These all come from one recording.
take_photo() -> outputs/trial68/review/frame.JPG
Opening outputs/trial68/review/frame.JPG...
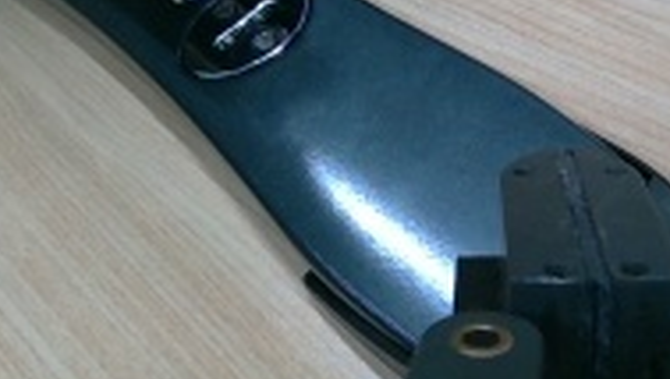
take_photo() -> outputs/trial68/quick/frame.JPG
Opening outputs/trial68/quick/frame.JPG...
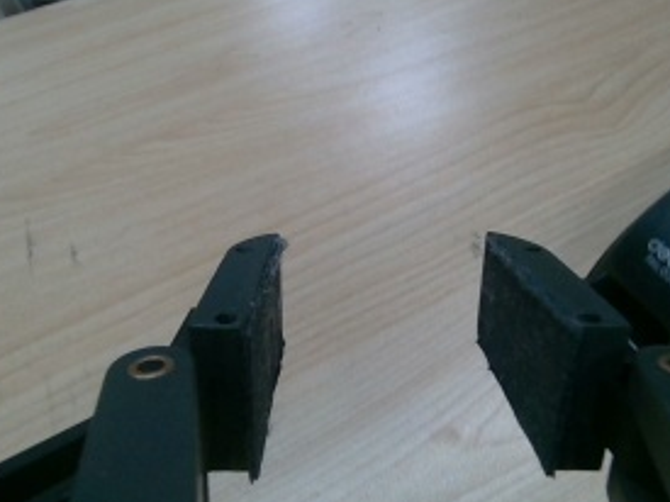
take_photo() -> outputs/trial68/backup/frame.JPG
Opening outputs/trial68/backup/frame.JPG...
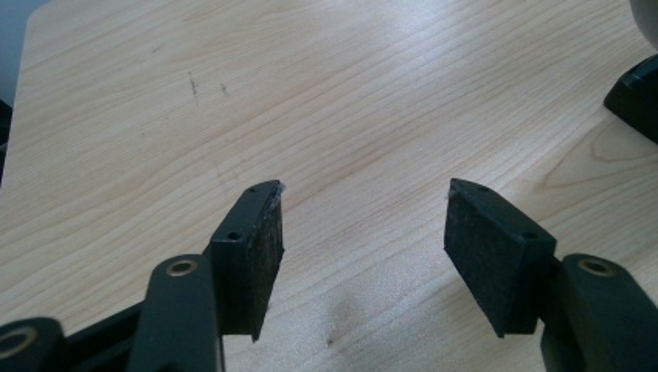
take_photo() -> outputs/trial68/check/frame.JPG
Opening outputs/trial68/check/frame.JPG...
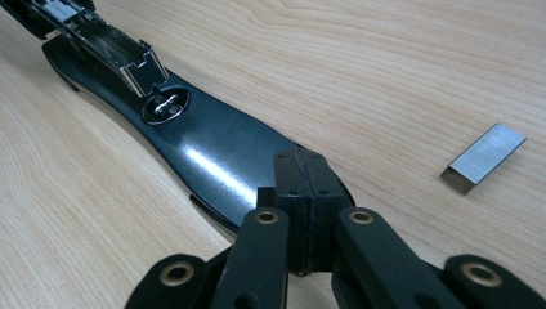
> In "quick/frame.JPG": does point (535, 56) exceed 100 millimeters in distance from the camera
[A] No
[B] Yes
[B]
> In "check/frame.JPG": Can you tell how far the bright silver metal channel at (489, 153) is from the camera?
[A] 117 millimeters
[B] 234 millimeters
[A]
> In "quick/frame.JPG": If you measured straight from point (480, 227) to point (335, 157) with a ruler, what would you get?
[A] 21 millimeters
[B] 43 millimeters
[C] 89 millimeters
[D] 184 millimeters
[C]
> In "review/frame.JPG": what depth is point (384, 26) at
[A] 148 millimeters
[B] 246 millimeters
[A]
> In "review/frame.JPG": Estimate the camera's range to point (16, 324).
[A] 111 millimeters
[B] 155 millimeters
[B]
